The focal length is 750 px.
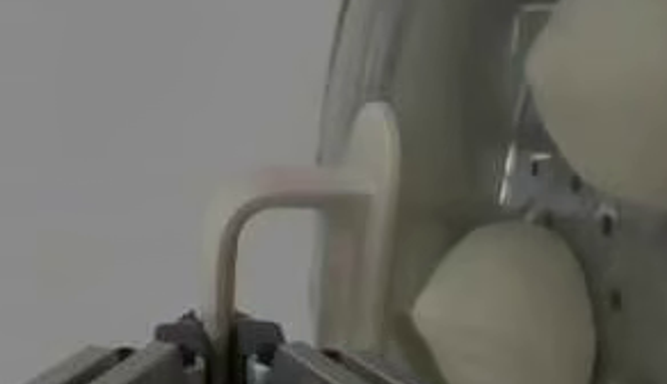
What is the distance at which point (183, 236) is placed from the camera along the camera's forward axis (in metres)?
0.505

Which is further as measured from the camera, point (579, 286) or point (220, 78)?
point (220, 78)

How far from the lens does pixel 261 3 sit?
48.5 centimetres

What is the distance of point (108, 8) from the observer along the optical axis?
1.495ft

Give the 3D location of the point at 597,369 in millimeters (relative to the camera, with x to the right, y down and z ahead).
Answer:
(89, 60, 286)

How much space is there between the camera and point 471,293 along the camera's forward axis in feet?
0.966

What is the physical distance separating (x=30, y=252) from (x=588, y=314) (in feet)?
1.124

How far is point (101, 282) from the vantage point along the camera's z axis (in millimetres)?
494

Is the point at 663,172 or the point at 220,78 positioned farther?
the point at 220,78

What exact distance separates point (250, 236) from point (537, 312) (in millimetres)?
274

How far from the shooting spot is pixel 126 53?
46.5cm

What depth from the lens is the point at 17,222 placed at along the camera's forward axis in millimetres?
466

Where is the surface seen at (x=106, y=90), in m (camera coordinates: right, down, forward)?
(-0.146, -0.065, 0.466)

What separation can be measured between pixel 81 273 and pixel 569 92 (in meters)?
0.361

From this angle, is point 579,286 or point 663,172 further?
point 579,286

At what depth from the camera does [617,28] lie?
201 millimetres

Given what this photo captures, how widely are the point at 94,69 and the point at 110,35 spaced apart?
2.4 cm
